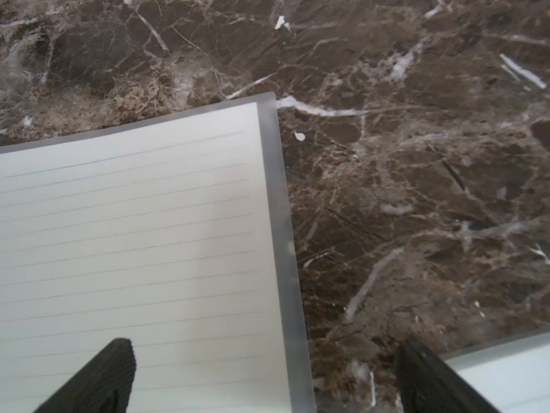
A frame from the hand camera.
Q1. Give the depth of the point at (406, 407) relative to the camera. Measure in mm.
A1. 95 mm

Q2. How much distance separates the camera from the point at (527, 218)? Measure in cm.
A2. 13.5 cm

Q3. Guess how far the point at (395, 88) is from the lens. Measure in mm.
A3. 157 mm

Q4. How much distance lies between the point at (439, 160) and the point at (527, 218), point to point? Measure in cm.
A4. 4.4 cm

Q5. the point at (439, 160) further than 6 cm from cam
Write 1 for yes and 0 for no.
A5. 1

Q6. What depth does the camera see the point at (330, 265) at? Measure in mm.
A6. 141 mm

